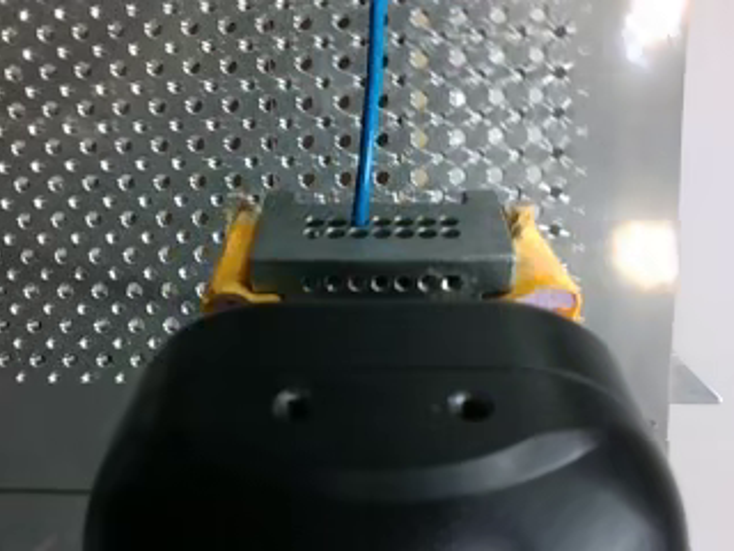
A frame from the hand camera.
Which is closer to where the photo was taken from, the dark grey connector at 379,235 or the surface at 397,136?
The dark grey connector at 379,235, by the look of it.

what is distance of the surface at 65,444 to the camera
It's about 15.8 inches away.

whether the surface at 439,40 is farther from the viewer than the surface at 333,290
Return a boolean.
true

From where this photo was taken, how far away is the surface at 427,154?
Looks like 14.3 inches.

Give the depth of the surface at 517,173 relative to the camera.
That's 14.2 inches.

